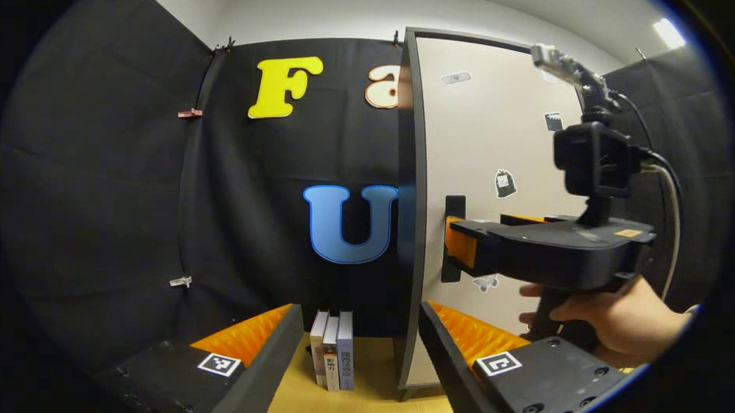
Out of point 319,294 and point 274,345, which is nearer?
point 274,345

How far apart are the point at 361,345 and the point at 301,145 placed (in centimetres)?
85.2

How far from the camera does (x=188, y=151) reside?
738 mm

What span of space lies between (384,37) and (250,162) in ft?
2.769

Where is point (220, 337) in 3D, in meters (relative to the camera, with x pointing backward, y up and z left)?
(-0.093, -0.078, 0.073)

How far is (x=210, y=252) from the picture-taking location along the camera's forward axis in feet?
2.588

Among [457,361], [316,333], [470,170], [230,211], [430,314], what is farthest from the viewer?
[230,211]

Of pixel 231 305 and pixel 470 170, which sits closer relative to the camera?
pixel 470 170

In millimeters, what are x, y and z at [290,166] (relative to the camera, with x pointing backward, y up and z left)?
(-822, 157, 269)

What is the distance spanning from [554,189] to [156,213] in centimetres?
106.9

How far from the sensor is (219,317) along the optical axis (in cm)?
81.0

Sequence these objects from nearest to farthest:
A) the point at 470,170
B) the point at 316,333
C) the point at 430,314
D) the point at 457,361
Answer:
the point at 457,361
the point at 430,314
the point at 470,170
the point at 316,333

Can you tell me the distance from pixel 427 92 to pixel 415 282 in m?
0.349

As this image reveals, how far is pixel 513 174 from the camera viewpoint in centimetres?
35.3

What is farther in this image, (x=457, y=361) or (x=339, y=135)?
(x=339, y=135)

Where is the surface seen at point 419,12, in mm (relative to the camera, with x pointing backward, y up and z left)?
(-855, 1089, -276)

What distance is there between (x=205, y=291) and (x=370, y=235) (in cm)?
70.9

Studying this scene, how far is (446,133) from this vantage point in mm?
358

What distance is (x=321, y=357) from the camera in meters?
0.483

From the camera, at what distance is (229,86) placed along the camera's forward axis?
2.585ft

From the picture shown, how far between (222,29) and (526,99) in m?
1.395

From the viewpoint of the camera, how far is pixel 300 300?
2.755ft

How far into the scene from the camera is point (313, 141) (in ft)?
2.718
